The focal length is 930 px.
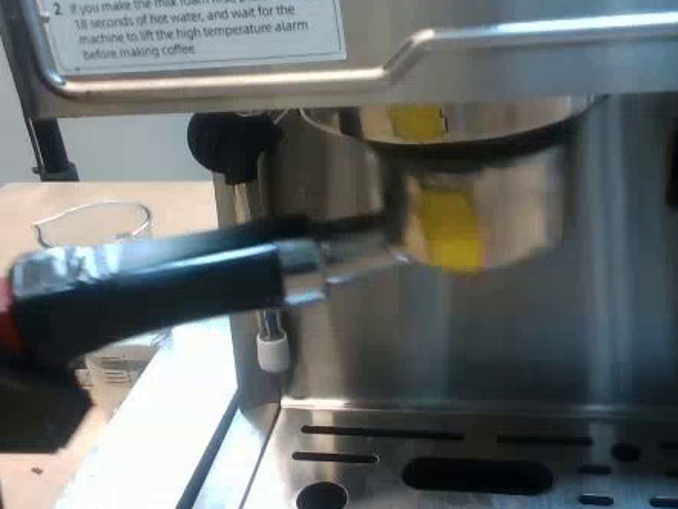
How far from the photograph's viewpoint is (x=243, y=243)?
0.267 m

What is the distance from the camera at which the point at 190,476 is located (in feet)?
1.234

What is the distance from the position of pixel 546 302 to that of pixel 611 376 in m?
0.042

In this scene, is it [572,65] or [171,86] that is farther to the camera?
[171,86]

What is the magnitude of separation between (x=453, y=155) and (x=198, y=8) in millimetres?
75

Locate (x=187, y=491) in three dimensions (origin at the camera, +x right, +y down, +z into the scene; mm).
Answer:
(-60, 94, 370)

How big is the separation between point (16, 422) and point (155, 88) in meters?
0.099

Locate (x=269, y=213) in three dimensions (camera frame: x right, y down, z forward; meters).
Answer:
(-0.027, -0.016, 0.361)

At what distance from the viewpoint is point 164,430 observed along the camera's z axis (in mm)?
405

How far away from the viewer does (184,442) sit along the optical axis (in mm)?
396

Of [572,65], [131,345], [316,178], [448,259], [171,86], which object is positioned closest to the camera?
[572,65]

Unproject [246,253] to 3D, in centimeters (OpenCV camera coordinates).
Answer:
(-2.6, 0.0, 26.3)

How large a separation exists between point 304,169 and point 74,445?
22.5 cm

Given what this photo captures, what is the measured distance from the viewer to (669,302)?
1.140 ft

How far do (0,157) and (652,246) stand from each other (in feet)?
3.781

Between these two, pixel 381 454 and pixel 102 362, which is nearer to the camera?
pixel 381 454

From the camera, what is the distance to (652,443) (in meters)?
0.353

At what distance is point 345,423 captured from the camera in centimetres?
38.4

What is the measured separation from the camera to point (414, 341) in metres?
0.377

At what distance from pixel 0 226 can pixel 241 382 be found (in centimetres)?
42.5

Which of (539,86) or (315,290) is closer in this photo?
(539,86)

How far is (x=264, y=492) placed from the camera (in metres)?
0.353

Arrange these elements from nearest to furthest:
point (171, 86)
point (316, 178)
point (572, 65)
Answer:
point (572, 65) < point (171, 86) < point (316, 178)
